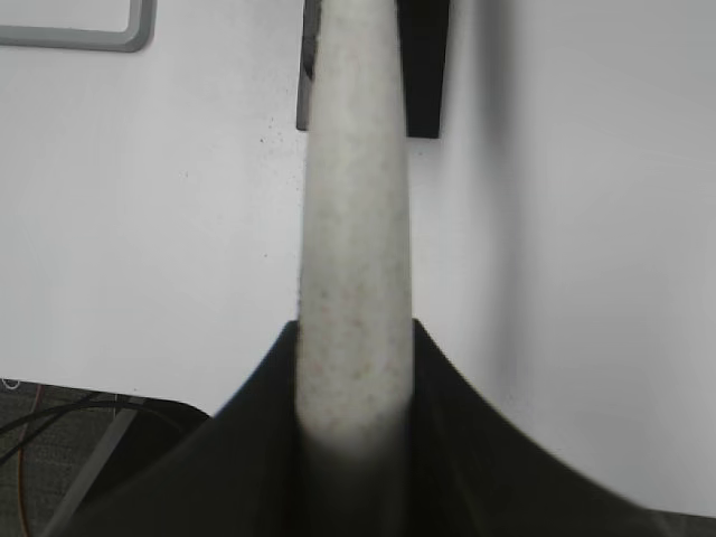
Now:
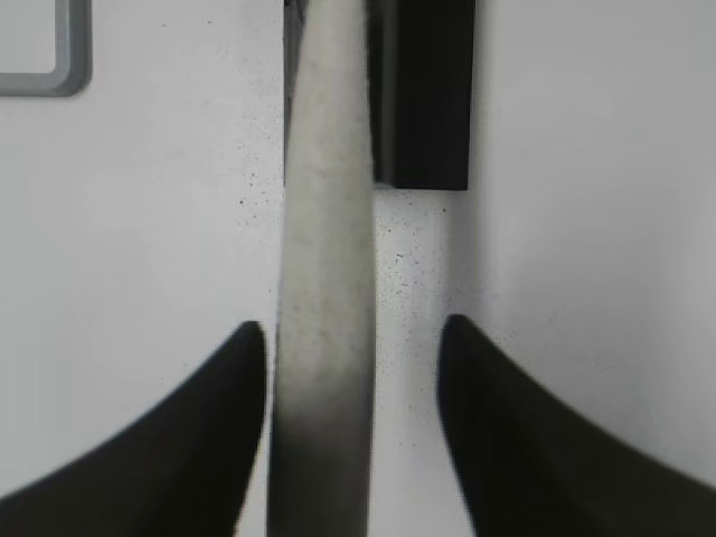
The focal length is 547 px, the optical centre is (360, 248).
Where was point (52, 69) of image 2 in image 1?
[124, 29]
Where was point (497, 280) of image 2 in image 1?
[458, 211]
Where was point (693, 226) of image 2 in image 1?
[612, 174]
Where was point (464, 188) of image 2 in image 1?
[436, 136]
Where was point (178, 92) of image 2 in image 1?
[219, 52]
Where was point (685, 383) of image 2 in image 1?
[603, 300]
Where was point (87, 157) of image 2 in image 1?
[145, 99]
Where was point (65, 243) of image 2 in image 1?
[121, 166]
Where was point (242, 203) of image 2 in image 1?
[262, 140]
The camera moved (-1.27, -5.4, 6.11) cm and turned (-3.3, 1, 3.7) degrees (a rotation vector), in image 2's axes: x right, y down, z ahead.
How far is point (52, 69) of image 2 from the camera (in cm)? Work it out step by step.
In image 1: (124, 29)
Lens distortion: small
Corrected for the turn = (124, 29) rotated by (3.3, -1, -3.7) degrees = (91, 6)
Parallax in y = 6 - 69 = -63 px
Pixels from centre = 6 - 248 = -242 px
Depth = (focal length * move down - pixels from centre * move ahead) / parallax = (547 * (-5.4) - (-242) * 6.11) / (-63) = (-2953.8 - (-1478.62)) / (-63) = -1475.18 / (-63) = 23.4 cm
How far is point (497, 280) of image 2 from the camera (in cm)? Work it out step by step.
In image 1: (458, 211)
Lens distortion: small
Corrected for the turn = (458, 211) rotated by (3.3, -1, -3.7) degrees = (445, 173)
Parallax in y = 173 - 280 = -107 px
Pixels from centre = 173 - 248 = -75 px
Depth = (focal length * move down - pixels from centre * move ahead) / parallax = (547 * (-5.4) - (-75) * 6.11) / (-107) = (-2953.8 - (-458.25)) / (-107) = -2495.55 / (-107) = 23.3 cm
